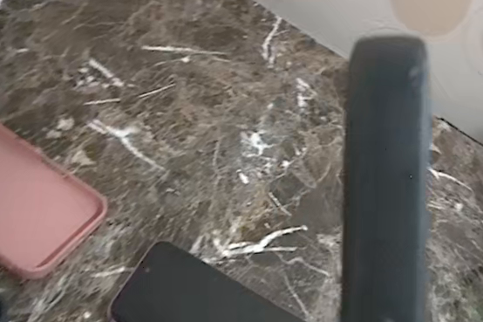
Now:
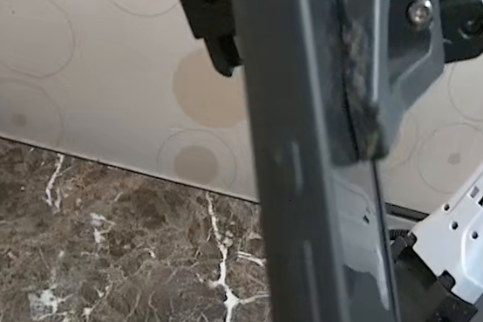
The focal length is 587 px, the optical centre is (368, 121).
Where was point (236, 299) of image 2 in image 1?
hidden
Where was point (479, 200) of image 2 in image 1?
out of view
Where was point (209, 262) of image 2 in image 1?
hidden
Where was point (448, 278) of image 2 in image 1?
out of view
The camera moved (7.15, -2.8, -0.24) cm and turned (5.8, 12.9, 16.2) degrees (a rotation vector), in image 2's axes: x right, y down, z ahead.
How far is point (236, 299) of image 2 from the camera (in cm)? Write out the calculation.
In image 1: hidden, so can't triangulate
Estimated depth ≈ 58.4 cm
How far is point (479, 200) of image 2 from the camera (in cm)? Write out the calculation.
In image 1: out of view, so can't triangulate
Estimated depth ≈ 46.8 cm
